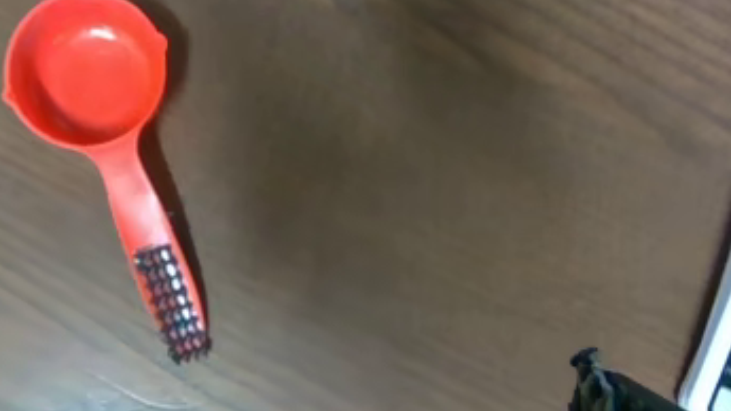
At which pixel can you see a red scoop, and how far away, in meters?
(87, 75), 0.281 meters

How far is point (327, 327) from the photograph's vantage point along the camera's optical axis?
29.0 centimetres

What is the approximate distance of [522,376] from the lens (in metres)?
0.30

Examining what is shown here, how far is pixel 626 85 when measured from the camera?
13.07 inches

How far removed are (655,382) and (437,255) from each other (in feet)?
0.34

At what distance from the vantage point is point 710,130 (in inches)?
13.20

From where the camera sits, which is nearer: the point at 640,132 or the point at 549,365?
the point at 549,365

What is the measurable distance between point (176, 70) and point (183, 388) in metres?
0.14

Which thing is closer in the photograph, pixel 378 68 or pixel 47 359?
pixel 47 359

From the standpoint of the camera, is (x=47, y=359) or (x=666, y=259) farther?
(x=666, y=259)

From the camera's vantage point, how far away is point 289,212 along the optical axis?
295mm

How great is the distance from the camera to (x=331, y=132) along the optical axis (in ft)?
1.00

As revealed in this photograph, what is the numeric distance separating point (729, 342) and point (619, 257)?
0.05 metres

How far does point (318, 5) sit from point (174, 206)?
4.47 inches

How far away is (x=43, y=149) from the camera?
28.1cm

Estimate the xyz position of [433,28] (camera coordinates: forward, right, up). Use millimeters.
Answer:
(321, 30, 81)

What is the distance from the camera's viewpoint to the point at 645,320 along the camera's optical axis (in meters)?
0.32

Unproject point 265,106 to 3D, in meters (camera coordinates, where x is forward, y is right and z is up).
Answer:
(0.301, -0.045, 0.044)
